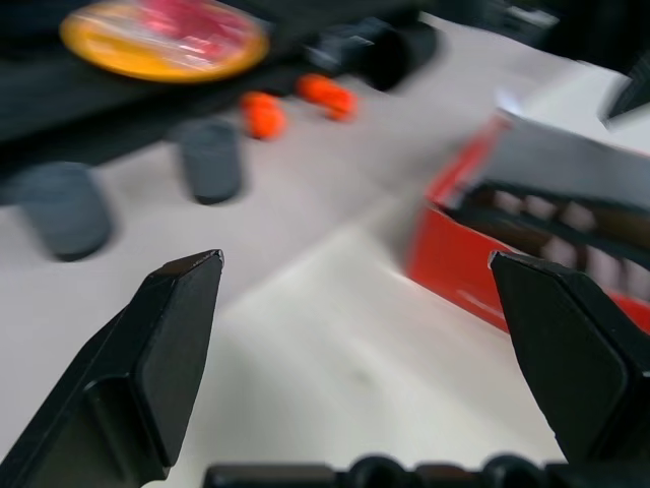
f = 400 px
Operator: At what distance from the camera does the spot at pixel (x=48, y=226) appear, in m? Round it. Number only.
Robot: 0.29
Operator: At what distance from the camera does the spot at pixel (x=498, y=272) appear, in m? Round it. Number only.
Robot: 0.10
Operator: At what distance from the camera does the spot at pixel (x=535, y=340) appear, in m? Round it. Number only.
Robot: 0.08
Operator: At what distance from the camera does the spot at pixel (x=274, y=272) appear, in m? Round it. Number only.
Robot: 0.32
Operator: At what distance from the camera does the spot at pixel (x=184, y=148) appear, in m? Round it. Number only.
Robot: 0.34
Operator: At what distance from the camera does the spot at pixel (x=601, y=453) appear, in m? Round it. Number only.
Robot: 0.07
